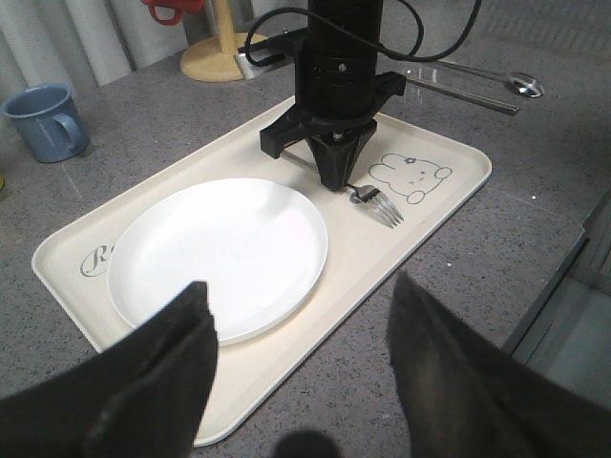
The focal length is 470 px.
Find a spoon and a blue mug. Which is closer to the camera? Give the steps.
Spoon: pixel (520, 83), depth ~ 56.7 cm
Blue mug: pixel (43, 114), depth ~ 51.4 cm
Compare the depths: 51.4 < 56.7
Closer: blue mug
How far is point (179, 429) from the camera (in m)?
0.091
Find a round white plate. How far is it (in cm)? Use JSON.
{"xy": [246, 236], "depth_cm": 42.4}
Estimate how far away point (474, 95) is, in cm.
56.0
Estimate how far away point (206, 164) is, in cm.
52.0
